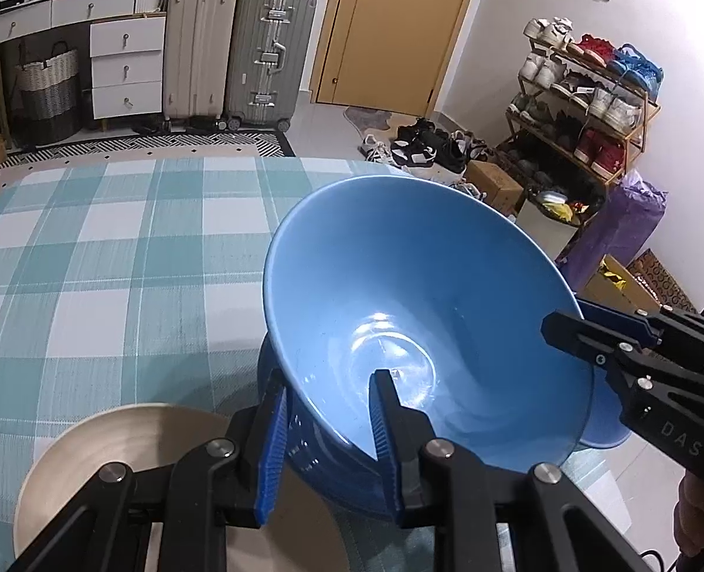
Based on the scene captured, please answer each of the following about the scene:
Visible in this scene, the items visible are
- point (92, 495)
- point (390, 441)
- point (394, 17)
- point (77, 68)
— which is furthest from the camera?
point (394, 17)

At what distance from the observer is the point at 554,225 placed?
1.109 meters

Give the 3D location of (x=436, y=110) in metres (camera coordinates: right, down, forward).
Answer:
(0.649, -1.311, 2.422)

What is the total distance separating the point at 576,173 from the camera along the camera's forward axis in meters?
1.372

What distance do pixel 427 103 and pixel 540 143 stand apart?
3.651ft

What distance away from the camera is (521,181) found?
1516 millimetres

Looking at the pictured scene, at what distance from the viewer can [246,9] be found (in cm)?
114.2

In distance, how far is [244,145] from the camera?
145.5cm

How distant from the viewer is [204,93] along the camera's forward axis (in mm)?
1375

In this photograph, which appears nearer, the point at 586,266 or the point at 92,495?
the point at 92,495

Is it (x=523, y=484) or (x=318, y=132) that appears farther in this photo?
(x=318, y=132)

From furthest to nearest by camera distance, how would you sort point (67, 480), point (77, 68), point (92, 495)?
1. point (77, 68)
2. point (67, 480)
3. point (92, 495)

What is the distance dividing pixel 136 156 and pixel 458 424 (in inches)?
60.33

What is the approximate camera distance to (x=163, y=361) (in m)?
0.256

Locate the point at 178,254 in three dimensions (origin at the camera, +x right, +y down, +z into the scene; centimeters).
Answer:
(-17.8, -3.2, 33.9)

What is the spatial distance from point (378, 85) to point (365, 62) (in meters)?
0.206

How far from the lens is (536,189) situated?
1190mm

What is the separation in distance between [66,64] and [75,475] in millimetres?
1790

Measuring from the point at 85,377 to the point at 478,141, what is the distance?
2.142 meters

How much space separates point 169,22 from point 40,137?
828 mm

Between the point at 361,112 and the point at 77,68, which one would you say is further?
the point at 361,112

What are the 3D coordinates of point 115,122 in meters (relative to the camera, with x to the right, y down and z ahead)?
(-1.143, -0.802, 1.341)

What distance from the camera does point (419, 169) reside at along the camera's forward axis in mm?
1672
